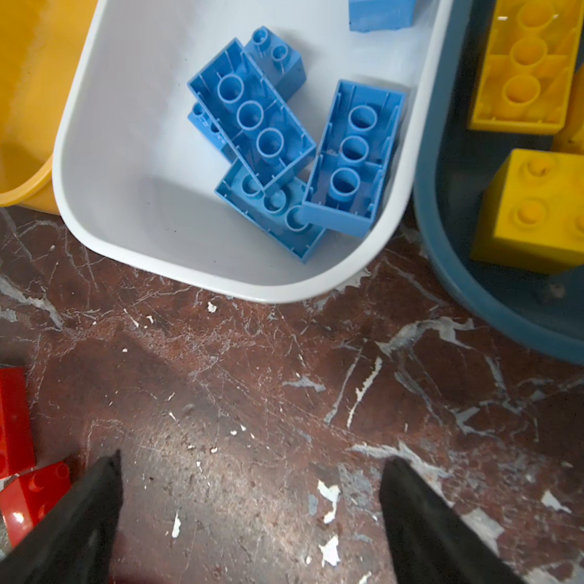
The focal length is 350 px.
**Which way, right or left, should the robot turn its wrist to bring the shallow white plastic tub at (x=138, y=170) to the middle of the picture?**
left

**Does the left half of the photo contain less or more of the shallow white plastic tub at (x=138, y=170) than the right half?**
more

